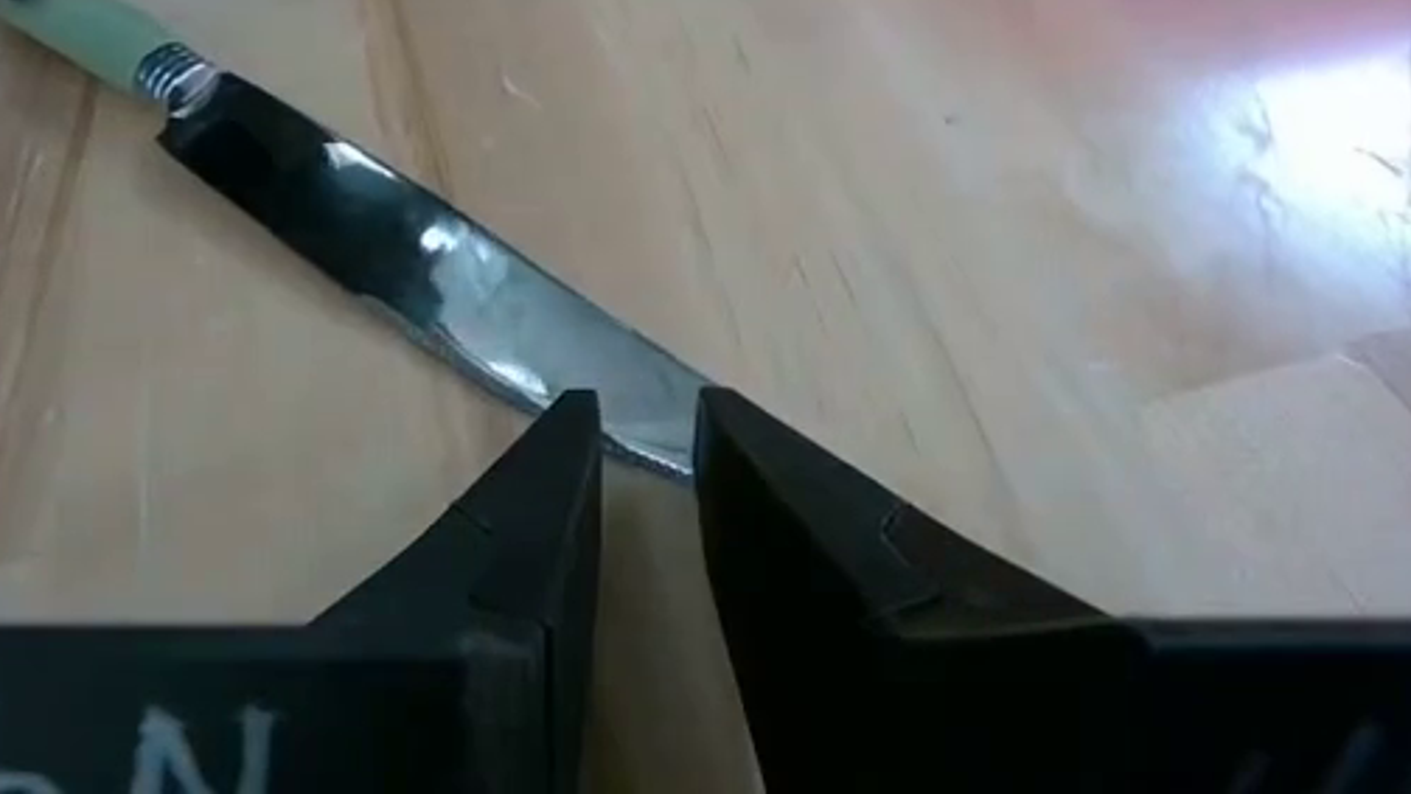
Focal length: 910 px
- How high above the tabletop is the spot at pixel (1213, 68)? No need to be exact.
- Approx. 0 centimeters.
